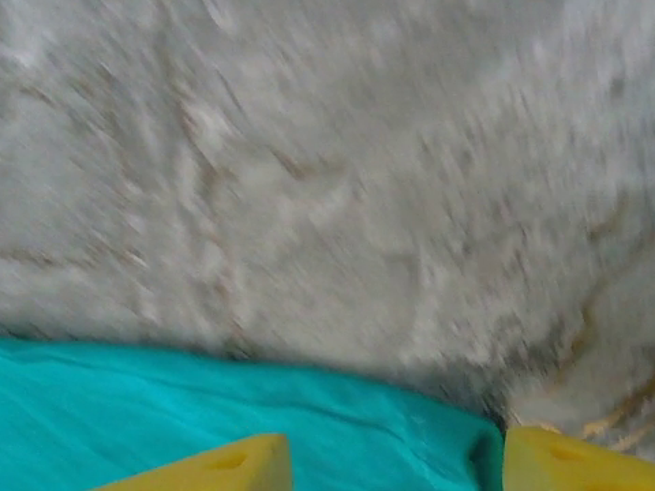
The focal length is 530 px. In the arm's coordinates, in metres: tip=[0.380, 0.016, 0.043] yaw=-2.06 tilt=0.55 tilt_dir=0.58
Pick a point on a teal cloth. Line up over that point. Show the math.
Teal cloth: at (397, 475)
Where the gripper would land: (454, 397)
Offset right in the picture ≈ -0.014 m
Offset up in the picture ≈ -0.022 m
Picture right, in the arm's axes = (cos(yaw), sin(yaw)) = (cos(-2.06), sin(-2.06)) = (-0.470, -0.883)
Picture up, in the arm's axes = (-sin(yaw), cos(yaw)) = (0.883, -0.470)
Move = offset right × picture right + offset up × picture up = -0.014 × (-0.470, -0.883) + (-0.022) × (0.883, -0.470) = (-0.013, 0.023) m
Target = tip + move = (0.380, 0.016) + (-0.013, 0.023) = (0.367, 0.039) m
Distance to move = √((-0.013)² + 0.023²) = 0.026 m
Lined up before the move (within 0.02 m)? 0.026 ≥ 0.02, so no
